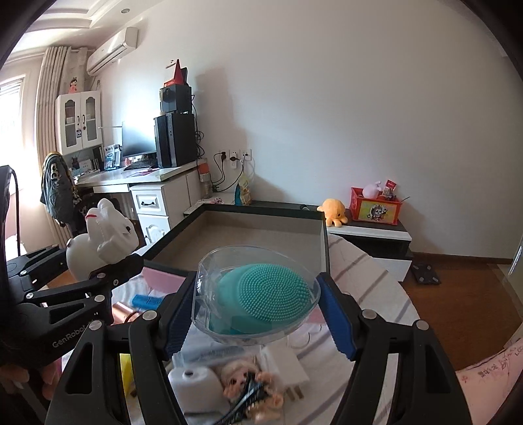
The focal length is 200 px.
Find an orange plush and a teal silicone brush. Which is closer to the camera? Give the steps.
Orange plush: pixel (333, 209), depth ≈ 110.9 cm
Teal silicone brush: pixel (271, 294), depth ≈ 9.2 cm
Compare the depths: 9.2 < 110.9
Answer: teal silicone brush
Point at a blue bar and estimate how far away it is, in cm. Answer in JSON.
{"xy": [145, 300], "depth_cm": 25.1}
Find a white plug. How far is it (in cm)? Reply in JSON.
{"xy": [284, 366], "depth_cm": 16.4}
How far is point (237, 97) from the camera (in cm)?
122.0
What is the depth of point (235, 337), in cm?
7.9
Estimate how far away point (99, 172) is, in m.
1.647
